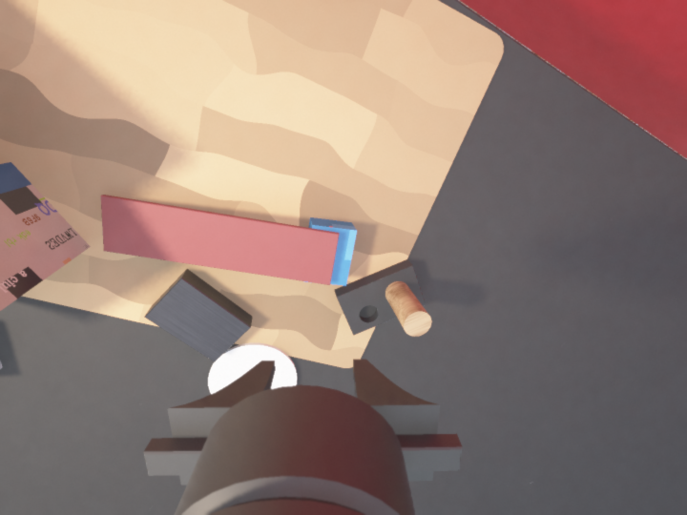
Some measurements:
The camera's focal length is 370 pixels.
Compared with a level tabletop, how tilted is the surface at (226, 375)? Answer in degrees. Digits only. 0
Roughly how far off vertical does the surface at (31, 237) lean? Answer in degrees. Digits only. 0
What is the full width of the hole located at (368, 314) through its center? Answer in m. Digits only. 0.019
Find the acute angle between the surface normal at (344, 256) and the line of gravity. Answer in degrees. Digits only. 0
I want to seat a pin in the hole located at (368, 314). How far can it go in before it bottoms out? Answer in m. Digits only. 0.010
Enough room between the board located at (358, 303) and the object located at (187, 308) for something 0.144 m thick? no
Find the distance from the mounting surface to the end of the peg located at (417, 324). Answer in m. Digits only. 0.057
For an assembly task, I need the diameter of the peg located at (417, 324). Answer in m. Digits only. 0.023
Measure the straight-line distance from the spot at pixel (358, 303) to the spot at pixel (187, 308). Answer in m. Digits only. 0.151
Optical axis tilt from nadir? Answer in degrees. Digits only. 23
